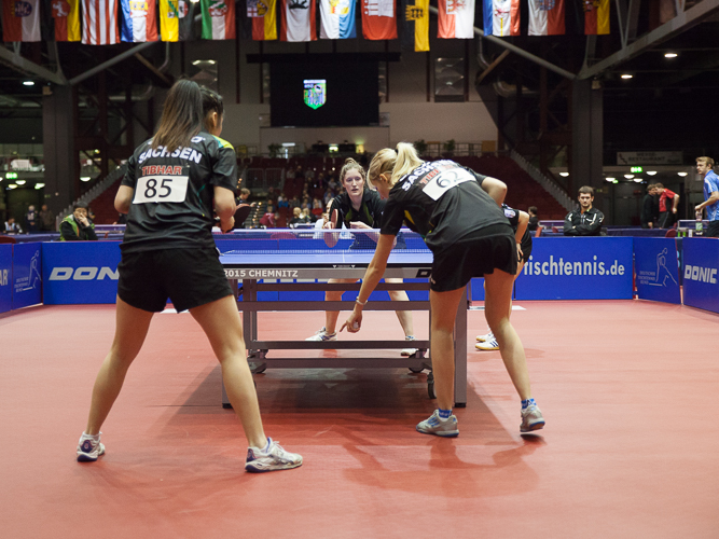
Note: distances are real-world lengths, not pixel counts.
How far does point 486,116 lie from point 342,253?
1274 inches

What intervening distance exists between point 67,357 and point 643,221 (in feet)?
45.5

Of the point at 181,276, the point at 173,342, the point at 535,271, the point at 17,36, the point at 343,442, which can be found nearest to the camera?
the point at 181,276

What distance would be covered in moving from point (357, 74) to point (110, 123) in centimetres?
1544

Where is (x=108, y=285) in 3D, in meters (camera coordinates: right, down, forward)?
(-3.99, 0.25, 10.84)

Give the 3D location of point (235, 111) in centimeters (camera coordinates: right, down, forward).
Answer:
(-647, -824, 3585)

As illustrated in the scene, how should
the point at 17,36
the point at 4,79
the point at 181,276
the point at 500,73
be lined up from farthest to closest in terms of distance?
the point at 500,73 → the point at 4,79 → the point at 17,36 → the point at 181,276

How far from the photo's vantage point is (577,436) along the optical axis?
153 inches

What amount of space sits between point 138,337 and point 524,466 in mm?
1957

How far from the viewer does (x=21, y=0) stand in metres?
18.3

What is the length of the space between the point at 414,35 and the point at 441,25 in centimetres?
82

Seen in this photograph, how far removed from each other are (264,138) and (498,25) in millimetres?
19089

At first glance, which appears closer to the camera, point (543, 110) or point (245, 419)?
point (245, 419)

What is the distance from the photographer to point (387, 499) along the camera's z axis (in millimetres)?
2918

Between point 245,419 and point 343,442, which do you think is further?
point 343,442

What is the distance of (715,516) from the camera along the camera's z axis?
9.02 ft

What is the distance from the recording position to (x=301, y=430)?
3.98 meters

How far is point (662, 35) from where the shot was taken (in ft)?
58.1

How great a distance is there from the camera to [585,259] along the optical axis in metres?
11.2

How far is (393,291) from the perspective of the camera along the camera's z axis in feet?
19.1

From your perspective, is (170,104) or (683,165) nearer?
(170,104)

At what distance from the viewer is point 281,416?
4.29 meters

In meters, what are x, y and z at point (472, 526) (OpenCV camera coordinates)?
(0.43, 0.98, 2.64)
